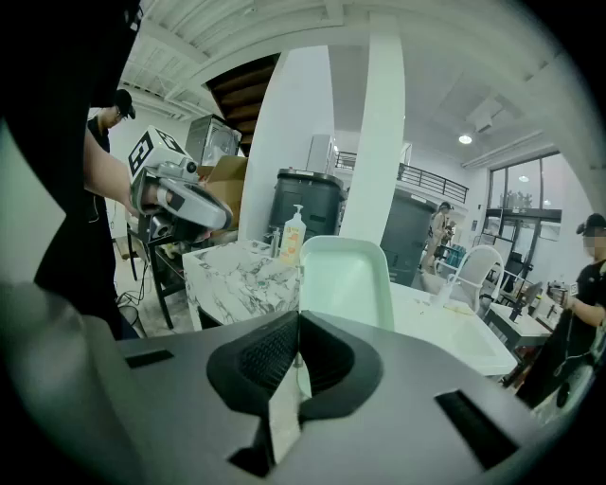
How far does the camera sit from pixel (207, 278)? Answer: 43.6 centimetres.
How far does the camera sit from pixel (374, 155)? Answer: 58.7 centimetres.
How far does the camera sit from pixel (425, 199)? Answer: 77.1 centimetres.
How far does the camera sit from pixel (411, 236)? Answer: 89.5 centimetres.
How far does the camera sit from pixel (419, 166)? Answer: 462.2 centimetres.
